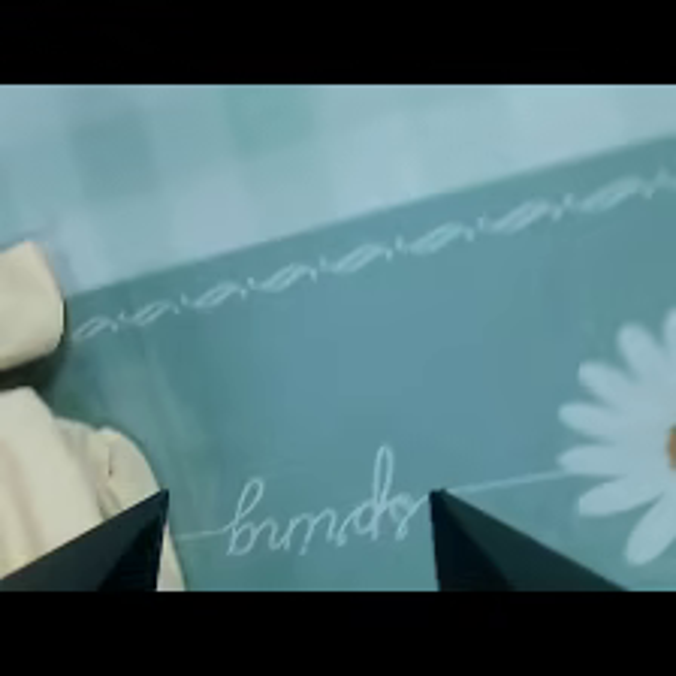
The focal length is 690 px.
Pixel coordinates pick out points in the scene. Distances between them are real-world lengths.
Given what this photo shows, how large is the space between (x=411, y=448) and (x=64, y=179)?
0.22 m

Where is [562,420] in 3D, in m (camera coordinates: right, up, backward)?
(0.116, -0.020, -0.298)

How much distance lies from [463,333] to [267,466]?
0.371 feet

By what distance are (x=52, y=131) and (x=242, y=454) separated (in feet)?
0.61

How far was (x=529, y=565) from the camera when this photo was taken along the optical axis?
143 mm

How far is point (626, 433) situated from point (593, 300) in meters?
0.06

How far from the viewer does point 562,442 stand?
29.8cm

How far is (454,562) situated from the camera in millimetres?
175

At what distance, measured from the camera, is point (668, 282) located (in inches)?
11.12

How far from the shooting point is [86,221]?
349mm

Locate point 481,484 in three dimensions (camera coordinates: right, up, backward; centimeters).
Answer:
(8.4, -4.9, -31.0)

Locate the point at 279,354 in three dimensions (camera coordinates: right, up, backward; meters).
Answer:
(-0.007, 0.010, -0.329)

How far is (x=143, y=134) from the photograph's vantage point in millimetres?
335

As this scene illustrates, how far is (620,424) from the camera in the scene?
0.29 m

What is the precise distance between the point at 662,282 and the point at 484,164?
0.09 m

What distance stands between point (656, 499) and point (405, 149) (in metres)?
0.18

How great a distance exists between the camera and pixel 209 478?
34.8cm

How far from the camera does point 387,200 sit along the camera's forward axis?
311 millimetres
